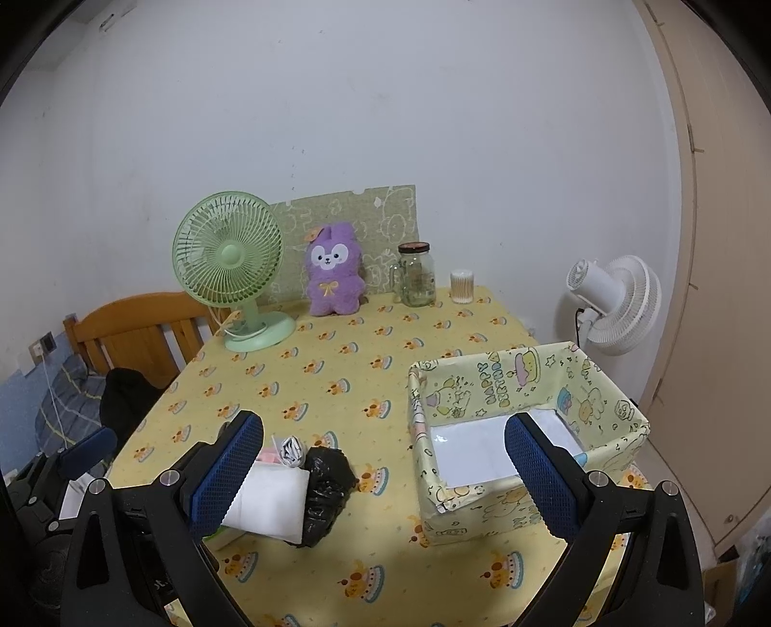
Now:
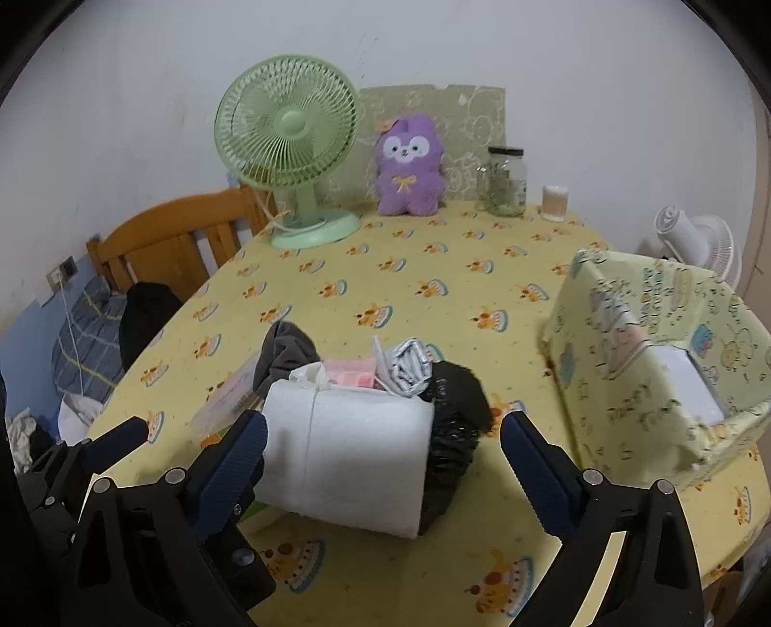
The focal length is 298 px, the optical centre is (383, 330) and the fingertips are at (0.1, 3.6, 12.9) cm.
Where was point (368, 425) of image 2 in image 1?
[270, 483]
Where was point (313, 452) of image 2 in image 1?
[244, 497]
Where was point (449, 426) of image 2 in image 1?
[325, 484]
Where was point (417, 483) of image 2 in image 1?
[297, 517]
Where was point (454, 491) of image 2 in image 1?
[332, 522]
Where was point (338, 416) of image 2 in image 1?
[256, 478]
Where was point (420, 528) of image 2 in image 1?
[304, 542]
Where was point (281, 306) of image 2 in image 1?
[232, 404]
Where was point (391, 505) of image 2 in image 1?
[282, 528]
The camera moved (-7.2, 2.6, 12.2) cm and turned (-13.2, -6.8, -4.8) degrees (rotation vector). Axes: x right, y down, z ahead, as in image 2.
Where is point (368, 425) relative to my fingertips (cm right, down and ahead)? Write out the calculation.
In image 1: (270, 483)
Lens distortion: too large to triangulate
Depth by eye ≈ 13.4 cm
Right of the camera = (x - centre x) × depth / focal length = (368 - 383) × 13.4 / 298 = -0.7 cm
Down from the camera = (y - centre y) × depth / focal length = (425 - 330) × 13.4 / 298 = 4.3 cm
From the fingertips = (right, down, depth) - fingertips = (-0.7, 4.3, 13.4) - (0.1, 3.6, 12.9) = (-0.8, 0.7, 0.5) cm
If I closed now, would that point be between the fingertips? yes
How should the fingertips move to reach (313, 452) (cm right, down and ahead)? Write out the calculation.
In image 1: (244, 497)
Lens distortion: too large to triangulate
Depth by eye ≈ 12.8 cm
Right of the camera ≈ -3.2 cm
Down from the camera ≈ 5.6 cm
From the fingertips = (right, down, depth) - fingertips = (-3.2, 5.6, 12.8) - (0.1, 3.6, 12.9) = (-3.3, 2.0, -0.1) cm
If I closed now, would that point be between the fingertips? no
